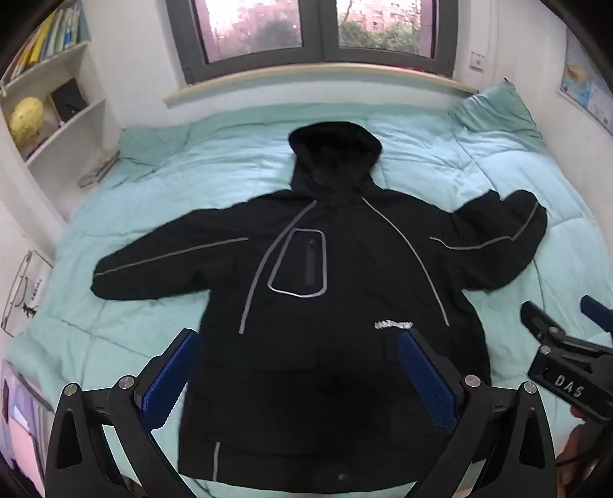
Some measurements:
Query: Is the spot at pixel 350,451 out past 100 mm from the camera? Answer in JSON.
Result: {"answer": true}
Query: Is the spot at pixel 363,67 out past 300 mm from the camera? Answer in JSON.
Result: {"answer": true}
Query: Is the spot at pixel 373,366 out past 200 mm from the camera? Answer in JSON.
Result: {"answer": true}
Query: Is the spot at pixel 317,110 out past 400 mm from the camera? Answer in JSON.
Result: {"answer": true}
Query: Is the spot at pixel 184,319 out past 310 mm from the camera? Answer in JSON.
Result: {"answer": true}
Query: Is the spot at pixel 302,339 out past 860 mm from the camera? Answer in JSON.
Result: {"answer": false}
